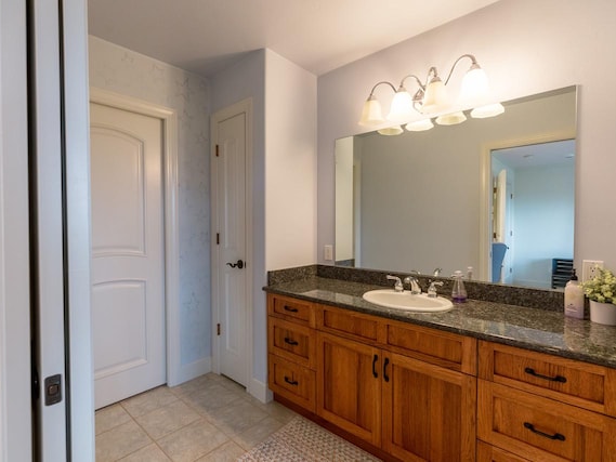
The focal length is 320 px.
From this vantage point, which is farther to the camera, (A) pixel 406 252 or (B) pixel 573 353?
(A) pixel 406 252

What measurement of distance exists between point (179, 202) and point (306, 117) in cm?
121

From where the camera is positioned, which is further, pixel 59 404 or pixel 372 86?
pixel 372 86

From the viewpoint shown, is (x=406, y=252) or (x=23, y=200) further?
(x=406, y=252)

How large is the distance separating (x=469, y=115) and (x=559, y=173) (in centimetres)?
57

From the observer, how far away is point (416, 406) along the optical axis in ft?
5.04

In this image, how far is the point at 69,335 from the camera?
622 mm

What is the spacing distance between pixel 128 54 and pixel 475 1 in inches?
87.1

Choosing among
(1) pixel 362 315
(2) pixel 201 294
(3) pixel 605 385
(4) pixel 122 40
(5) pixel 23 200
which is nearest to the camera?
(5) pixel 23 200

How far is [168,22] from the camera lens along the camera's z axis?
6.28 ft

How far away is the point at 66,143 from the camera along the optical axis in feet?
2.02

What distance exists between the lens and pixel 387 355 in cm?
163

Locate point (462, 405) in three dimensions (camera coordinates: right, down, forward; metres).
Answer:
(0.66, 0.74, 1.38)

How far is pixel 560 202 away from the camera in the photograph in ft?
5.30

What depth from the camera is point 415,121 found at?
2.09 m

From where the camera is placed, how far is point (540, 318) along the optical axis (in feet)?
4.88

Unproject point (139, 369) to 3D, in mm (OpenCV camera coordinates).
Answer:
(-1253, 1028, 2367)

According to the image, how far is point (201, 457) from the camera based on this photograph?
1.74m

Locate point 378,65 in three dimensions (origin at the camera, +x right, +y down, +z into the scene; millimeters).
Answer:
(486, -1147, 2239)

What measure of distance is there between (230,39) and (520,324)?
2.30 meters

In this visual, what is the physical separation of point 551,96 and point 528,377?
1336 mm

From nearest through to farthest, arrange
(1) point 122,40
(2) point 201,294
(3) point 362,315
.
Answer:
(3) point 362,315, (1) point 122,40, (2) point 201,294

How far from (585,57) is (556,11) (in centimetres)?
28
